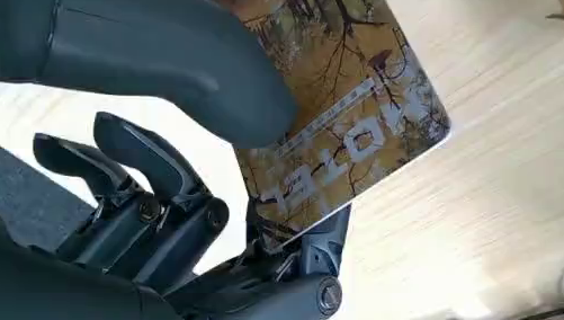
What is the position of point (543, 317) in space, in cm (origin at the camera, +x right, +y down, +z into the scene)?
(22.3, 13.4, 40.2)

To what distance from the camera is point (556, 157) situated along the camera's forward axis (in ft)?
1.00

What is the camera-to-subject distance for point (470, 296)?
0.40 metres

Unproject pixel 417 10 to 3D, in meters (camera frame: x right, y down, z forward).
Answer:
(0.067, -0.074, 0.244)

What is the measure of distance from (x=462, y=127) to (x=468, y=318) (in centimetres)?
21.1

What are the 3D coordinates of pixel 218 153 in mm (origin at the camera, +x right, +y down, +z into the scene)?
(-37, -3, 290)

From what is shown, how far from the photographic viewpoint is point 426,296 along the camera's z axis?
394 millimetres

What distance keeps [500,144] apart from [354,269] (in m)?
0.14

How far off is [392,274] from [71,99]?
257 millimetres

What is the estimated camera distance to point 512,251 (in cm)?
36.0

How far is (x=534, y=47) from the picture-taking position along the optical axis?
0.846 feet

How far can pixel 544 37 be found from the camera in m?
0.25

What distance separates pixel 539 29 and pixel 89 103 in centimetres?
23.9

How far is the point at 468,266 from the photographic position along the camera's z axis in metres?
0.37

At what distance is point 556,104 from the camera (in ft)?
0.92

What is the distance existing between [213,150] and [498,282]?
0.26 m

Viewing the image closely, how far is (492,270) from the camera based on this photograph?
37.5cm
